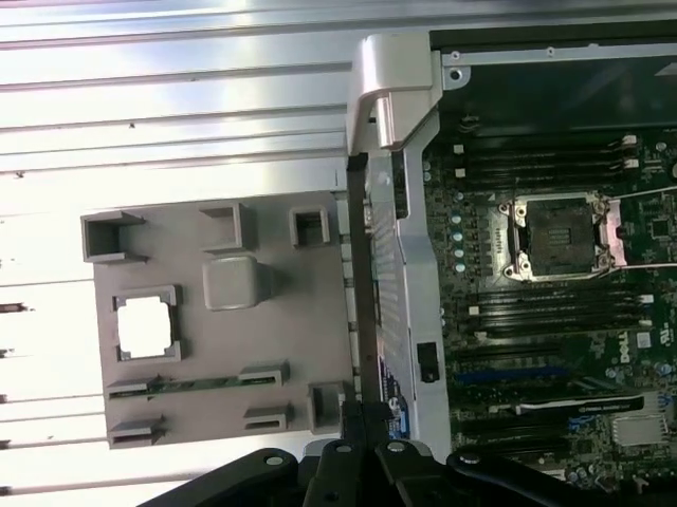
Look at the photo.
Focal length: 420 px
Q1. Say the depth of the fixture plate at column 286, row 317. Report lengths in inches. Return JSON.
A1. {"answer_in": 14.5}

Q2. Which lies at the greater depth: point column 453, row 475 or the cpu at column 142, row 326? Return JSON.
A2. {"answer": "cpu at column 142, row 326"}

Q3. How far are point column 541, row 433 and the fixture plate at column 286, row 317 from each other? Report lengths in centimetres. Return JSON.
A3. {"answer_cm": 23.9}

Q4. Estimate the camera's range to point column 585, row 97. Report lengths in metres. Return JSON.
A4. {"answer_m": 0.289}

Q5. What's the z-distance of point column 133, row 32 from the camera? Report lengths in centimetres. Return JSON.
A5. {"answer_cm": 38.1}

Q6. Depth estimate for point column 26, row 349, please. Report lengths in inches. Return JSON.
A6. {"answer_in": 14.5}

